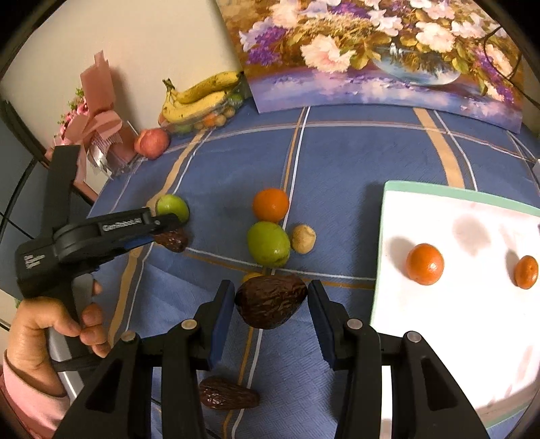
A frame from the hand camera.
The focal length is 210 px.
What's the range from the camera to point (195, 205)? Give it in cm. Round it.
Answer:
About 28 cm.
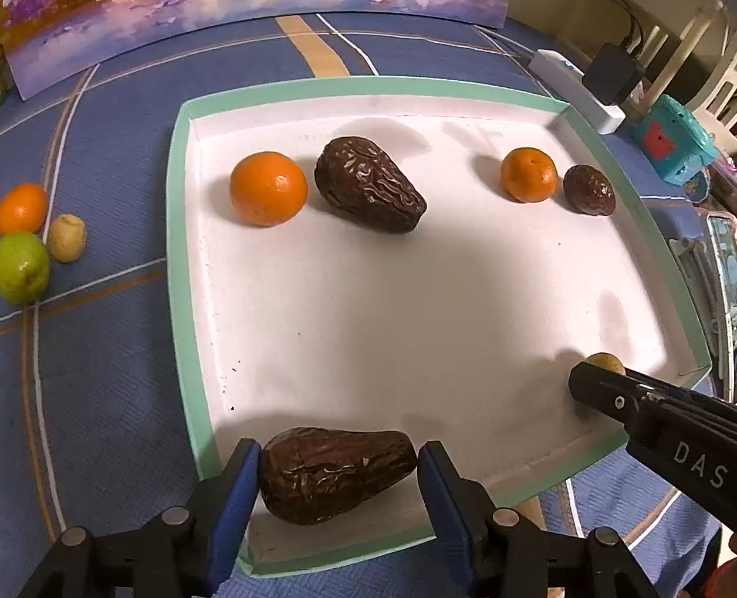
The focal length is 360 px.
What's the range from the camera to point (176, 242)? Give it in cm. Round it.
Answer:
About 13 cm.
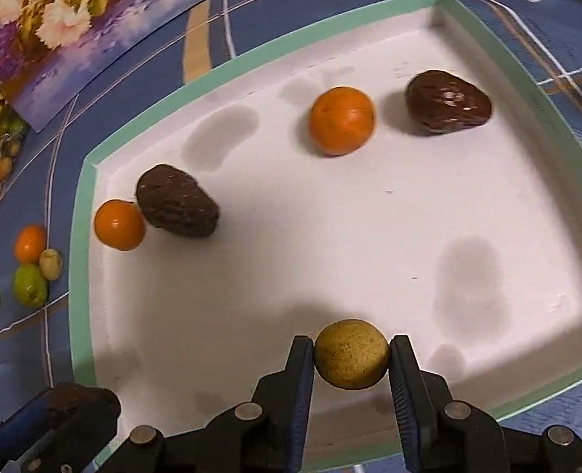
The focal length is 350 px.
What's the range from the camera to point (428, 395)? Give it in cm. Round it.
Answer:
About 8 cm.
